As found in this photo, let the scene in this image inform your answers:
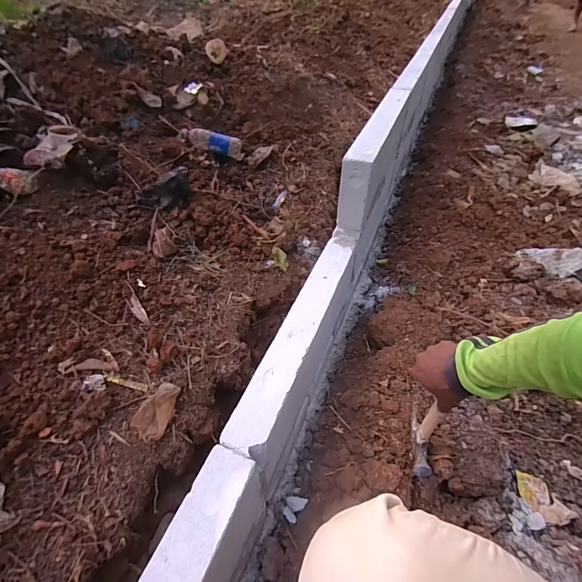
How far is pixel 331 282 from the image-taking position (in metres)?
0.783

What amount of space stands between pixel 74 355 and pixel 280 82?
1580mm

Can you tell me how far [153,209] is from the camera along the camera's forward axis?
916mm

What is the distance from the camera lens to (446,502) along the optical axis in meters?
0.631

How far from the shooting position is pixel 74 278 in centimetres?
71.0

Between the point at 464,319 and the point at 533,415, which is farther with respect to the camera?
the point at 464,319

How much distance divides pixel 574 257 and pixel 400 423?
0.940 m

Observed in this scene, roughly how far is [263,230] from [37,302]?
577 mm

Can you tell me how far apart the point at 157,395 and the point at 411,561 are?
515mm

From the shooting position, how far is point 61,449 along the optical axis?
552 millimetres

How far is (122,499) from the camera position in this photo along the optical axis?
551 millimetres

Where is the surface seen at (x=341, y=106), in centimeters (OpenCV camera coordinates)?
(26.3, -97.2, 172.6)

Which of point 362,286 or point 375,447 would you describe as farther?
point 362,286

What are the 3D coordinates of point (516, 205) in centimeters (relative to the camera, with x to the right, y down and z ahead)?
(97.6, -37.2, 142.2)

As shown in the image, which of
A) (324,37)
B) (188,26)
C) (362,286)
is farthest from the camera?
(324,37)

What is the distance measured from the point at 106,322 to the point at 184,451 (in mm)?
310

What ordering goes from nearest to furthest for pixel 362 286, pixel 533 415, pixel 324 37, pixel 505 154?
1. pixel 533 415
2. pixel 362 286
3. pixel 505 154
4. pixel 324 37

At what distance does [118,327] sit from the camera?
693 mm

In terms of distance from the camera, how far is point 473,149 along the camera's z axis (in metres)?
1.793

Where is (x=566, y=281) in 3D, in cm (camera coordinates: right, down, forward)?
(88.7, -3.1, 105.5)

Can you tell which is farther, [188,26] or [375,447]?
[188,26]

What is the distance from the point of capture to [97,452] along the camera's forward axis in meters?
0.569

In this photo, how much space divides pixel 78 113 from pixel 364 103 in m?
1.461
